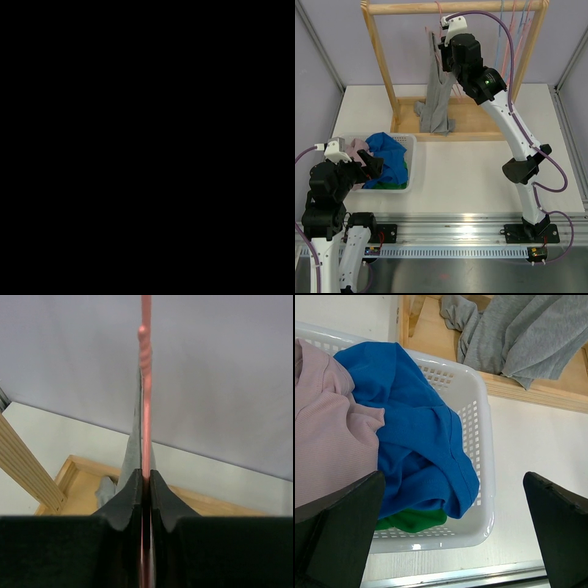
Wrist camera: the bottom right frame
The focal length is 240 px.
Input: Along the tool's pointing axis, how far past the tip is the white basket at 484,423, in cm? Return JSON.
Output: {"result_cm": 17.3}
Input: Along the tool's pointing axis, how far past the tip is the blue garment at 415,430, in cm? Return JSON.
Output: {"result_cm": 11.2}
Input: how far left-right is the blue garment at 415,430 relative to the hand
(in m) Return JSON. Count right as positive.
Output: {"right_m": -0.050}
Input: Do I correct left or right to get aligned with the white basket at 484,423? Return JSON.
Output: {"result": "right"}
